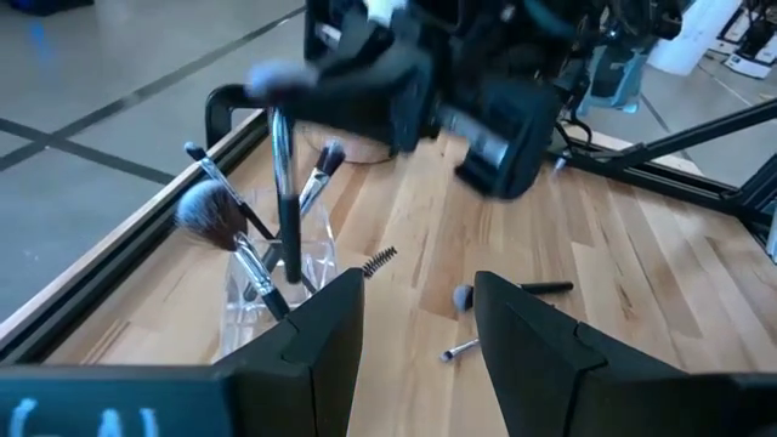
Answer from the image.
1. Distance, please: fingertips to the thin brush at x=196, y=151. (in cm)
I estimate 21.4 centimetres.
2. Distance, please: fingertips to the silver ferrule at x=247, y=255. (in cm)
I estimate 18.2 centimetres.
